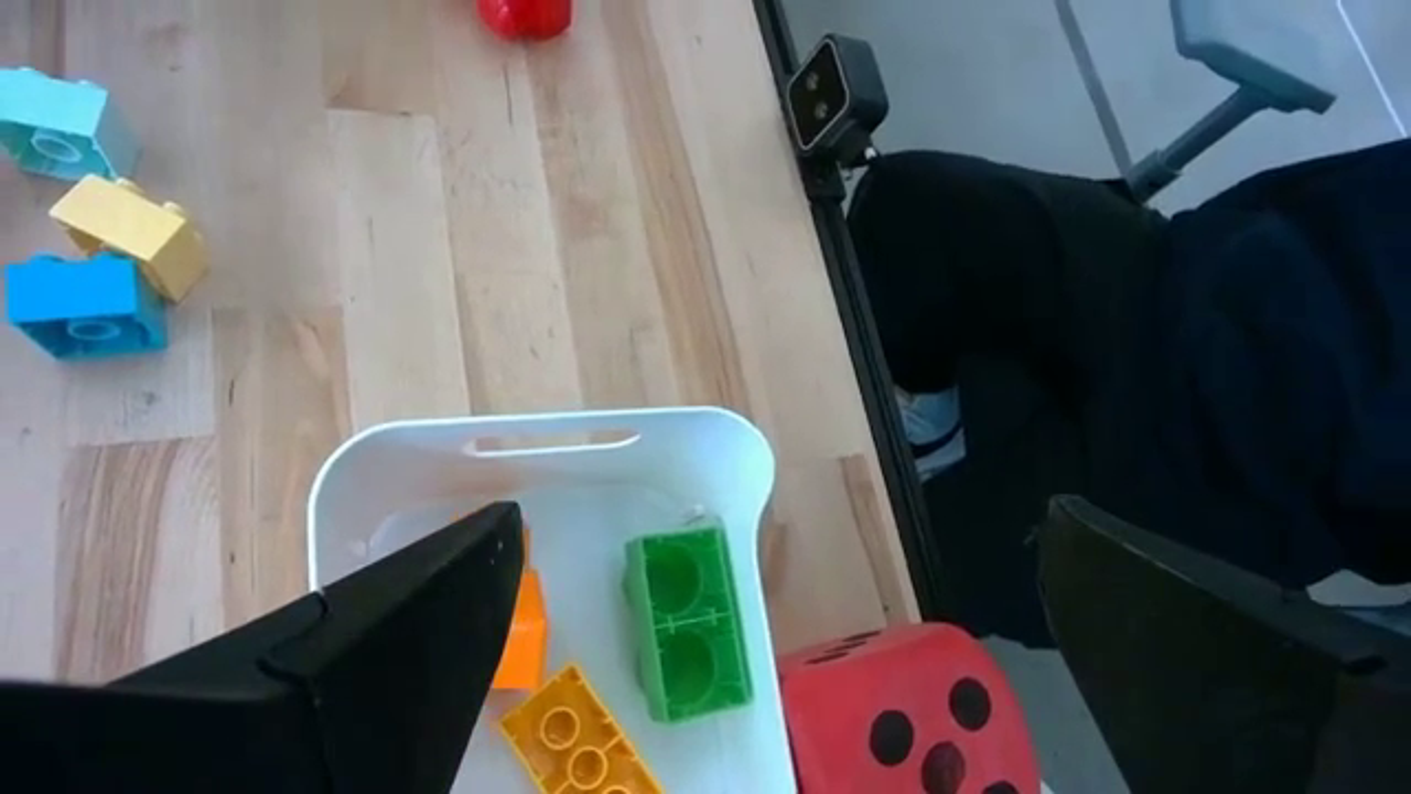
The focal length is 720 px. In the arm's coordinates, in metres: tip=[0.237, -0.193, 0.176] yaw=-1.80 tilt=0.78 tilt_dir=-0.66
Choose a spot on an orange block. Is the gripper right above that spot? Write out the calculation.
Orange block: at (525, 647)
Spot straight below the gripper: (554, 604)
Gap right in the picture ≈ -0.019 m
Gap up in the picture ≈ -0.017 m
Picture right, in the arm's axes = (cos(yaw), sin(yaw)) = (cos(-1.80), sin(-1.80)) = (-0.227, -0.974)
Picture up, in the arm's axes = (-sin(yaw), cos(yaw)) = (0.974, -0.227)
Move = gap right × picture right + gap up × picture up = -0.019 × (-0.227, -0.974) + (-0.017) × (0.974, -0.227) = (-0.012, 0.022) m
Target = tip + move = (0.237, -0.193) + (-0.012, 0.022) = (0.225, -0.171) m
Length of the move = √((-0.012)² + 0.022²) = 0.025 m
Lined up (within 0.02 m)? 0.025 ≥ 0.02, so no
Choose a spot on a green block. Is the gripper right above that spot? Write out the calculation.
Green block: at (693, 664)
Spot straight below the gripper: (554, 604)
Gap right in the picture ≈ 0.044 m
Gap up in the picture ≈ -0.022 m
Picture right, in the arm's axes = (cos(yaw), sin(yaw)) = (cos(-1.80), sin(-1.80)) = (-0.227, -0.974)
Picture up, in the arm's axes = (-sin(yaw), cos(yaw)) = (0.974, -0.227)
Move = gap right × picture right + gap up × picture up = 0.044 × (-0.227, -0.974) + (-0.022) × (0.974, -0.227) = (-0.031, -0.038) m
Target = tip + move = (0.237, -0.193) + (-0.031, -0.038) = (0.206, -0.231) m
Length of the move = √((-0.031)² + (-0.038)²) = 0.049 m
Lined up (within 0.02 m)? 0.049 ≥ 0.02, so no
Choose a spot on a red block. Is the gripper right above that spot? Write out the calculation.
Red block: at (905, 715)
Spot straight below the gripper: (554, 604)
Gap right in the picture ≈ 0.099 m
Gap up in the picture ≈ -0.036 m
Picture right, in the arm's axes = (cos(yaw), sin(yaw)) = (cos(-1.80), sin(-1.80)) = (-0.227, -0.974)
Picture up, in the arm's axes = (-sin(yaw), cos(yaw)) = (0.974, -0.227)
Move = gap right × picture right + gap up × picture up = 0.099 × (-0.227, -0.974) + (-0.036) × (0.974, -0.227) = (-0.058, -0.088) m
Target = tip + move = (0.237, -0.193) + (-0.058, -0.088) = (0.179, -0.281) m
Length of the move = √((-0.058)² + (-0.088)²) = 0.105 m
Lined up (within 0.02 m)? 0.105 ≥ 0.02, so no
